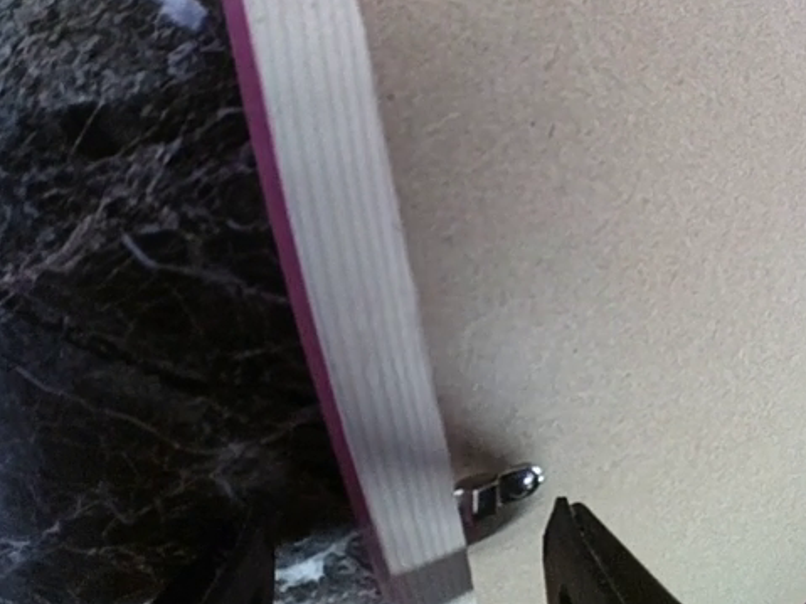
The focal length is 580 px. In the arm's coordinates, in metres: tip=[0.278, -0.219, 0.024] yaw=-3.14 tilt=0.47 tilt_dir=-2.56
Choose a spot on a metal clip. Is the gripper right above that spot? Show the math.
Metal clip: at (483, 493)
Where the gripper would land: (406, 531)
Gap right in the image ≈ 0.017 m
Gap up in the image ≈ 0.001 m
Image right, in the arm's axes = (cos(yaw), sin(yaw)) = (cos(-3.14), sin(-3.14)) = (-1.000, -0.002)
Image up, in the arm's axes = (-sin(yaw), cos(yaw)) = (0.002, -1.000)
Move = gap right × image right + gap up × image up = 0.017 × (-1.000, -0.002) + 0.001 × (0.002, -1.000) = (-0.017, -0.001) m
Target = tip + move = (0.278, -0.219) + (-0.017, -0.001) = (0.261, -0.220) m
Length of the move = √((-0.017)² + (-0.001)²) = 0.017 m
Lined up (within 0.02 m)? 0.017 < 0.02, so yes
